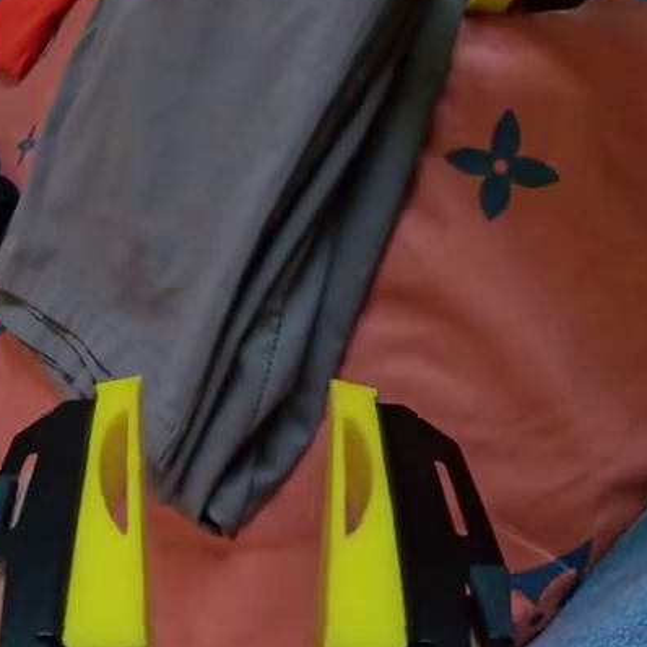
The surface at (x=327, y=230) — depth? 0.242 metres
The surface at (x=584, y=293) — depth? 0.202 metres
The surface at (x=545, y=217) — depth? 0.215 metres
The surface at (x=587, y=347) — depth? 0.197 metres
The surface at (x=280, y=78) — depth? 0.236 metres
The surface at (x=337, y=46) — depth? 0.220 metres
